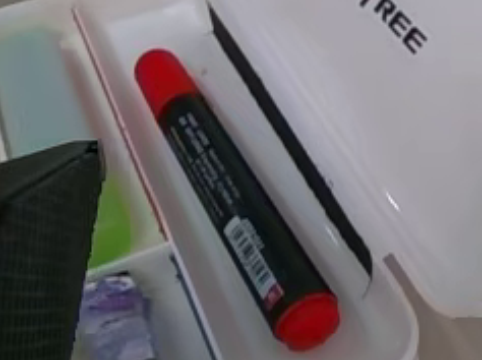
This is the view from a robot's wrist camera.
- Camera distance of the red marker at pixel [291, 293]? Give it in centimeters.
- 20.0 cm.
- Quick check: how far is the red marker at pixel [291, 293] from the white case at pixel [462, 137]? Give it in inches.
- 2.3 in.
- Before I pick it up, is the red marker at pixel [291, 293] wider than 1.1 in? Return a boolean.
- False
